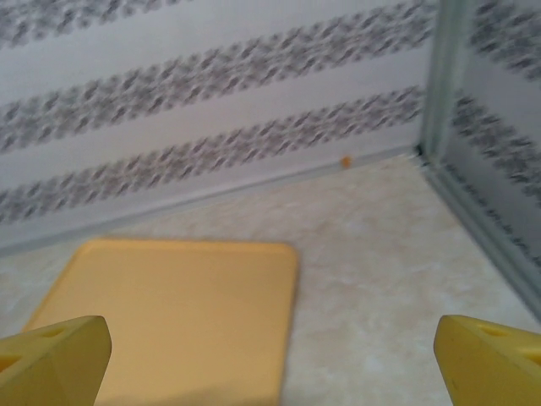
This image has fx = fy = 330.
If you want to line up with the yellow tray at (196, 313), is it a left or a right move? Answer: Left
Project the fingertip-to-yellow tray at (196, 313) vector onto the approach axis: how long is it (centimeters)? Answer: 26.9 centimeters
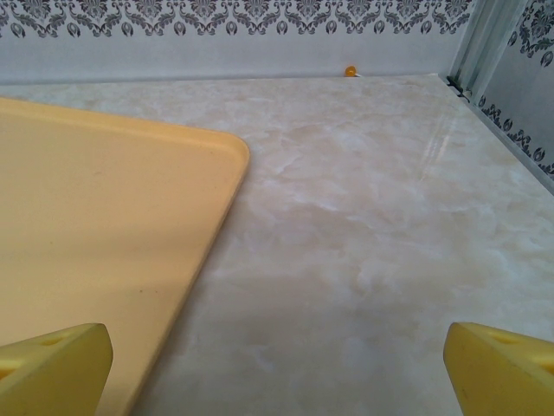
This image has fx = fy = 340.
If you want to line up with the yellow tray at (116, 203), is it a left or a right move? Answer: Left
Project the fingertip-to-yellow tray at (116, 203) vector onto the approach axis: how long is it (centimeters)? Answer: 15.4 centimeters
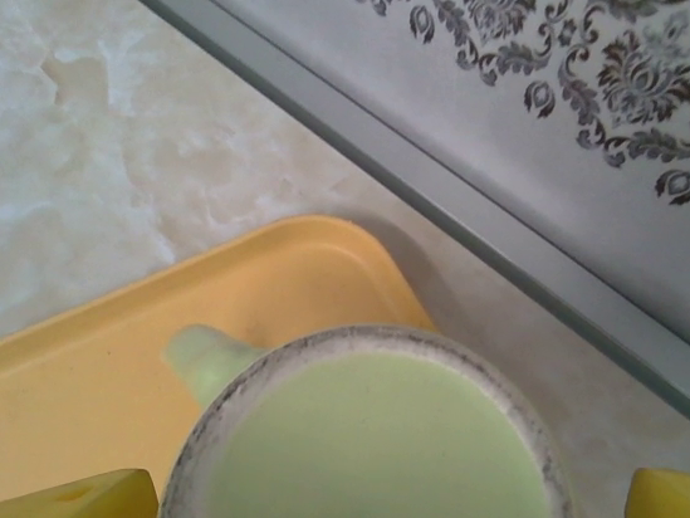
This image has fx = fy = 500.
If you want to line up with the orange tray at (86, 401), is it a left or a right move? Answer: Left
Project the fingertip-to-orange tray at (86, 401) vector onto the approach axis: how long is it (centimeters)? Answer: 7.2 centimeters
